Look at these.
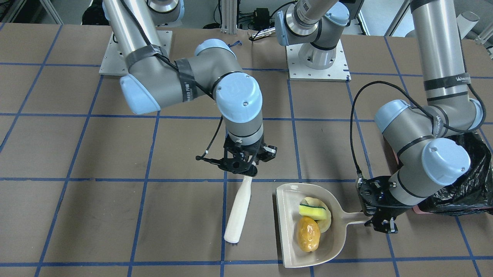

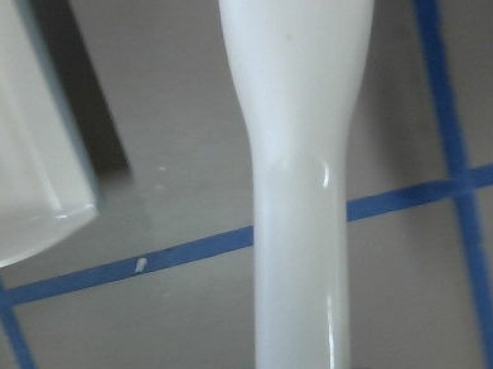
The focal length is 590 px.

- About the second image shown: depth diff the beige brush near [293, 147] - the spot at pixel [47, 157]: -137 millimeters
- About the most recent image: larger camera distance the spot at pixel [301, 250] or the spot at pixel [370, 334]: the spot at pixel [370, 334]
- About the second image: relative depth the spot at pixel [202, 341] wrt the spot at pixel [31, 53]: 39 millimeters
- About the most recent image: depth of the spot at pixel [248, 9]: 141 millimeters
